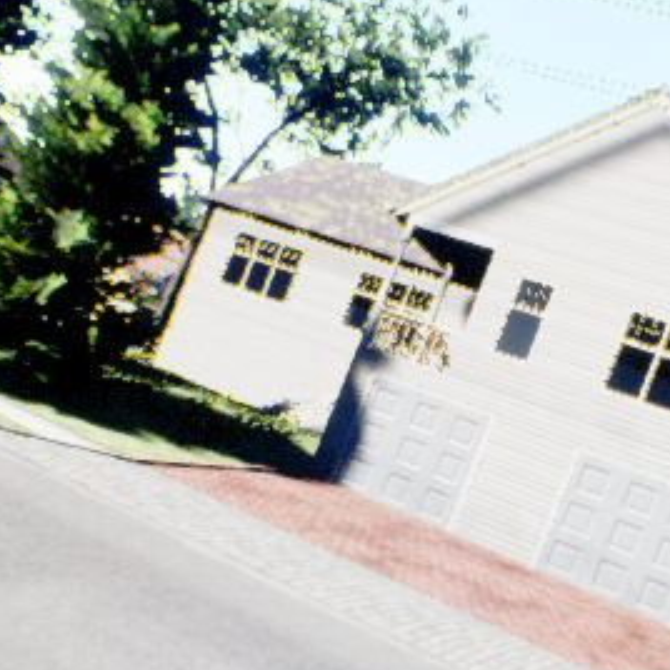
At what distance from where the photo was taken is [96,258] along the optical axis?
18171 mm

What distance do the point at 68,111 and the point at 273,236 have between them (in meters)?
11.3

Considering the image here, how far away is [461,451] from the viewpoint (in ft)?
60.7

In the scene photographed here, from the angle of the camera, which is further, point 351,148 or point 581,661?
point 351,148

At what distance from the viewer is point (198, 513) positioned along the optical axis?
1179 centimetres

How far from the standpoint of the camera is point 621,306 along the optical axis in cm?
1763

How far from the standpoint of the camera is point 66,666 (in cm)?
521

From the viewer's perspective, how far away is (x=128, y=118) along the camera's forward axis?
1803cm

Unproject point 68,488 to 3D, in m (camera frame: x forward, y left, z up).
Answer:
(10.69, 3.18, -1.99)

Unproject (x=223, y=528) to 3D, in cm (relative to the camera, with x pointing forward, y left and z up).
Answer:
(1131, 146, -271)

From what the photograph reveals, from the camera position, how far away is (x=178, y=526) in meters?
10.6

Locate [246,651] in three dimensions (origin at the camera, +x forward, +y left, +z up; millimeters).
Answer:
(6530, 707, -2600)

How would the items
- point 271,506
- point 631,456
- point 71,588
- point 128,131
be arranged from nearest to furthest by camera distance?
point 71,588 → point 271,506 → point 631,456 → point 128,131

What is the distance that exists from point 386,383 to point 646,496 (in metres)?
6.93

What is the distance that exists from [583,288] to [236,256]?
635 inches

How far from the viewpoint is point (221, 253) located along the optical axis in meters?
29.8

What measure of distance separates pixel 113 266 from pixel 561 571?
11.8m

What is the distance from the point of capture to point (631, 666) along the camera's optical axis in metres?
11.3

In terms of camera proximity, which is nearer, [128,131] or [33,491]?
[33,491]

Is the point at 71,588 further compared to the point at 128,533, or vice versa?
the point at 128,533

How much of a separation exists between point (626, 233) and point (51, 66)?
12.4m

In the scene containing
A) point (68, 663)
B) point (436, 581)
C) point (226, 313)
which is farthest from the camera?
point (226, 313)

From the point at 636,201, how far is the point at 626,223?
0.57m
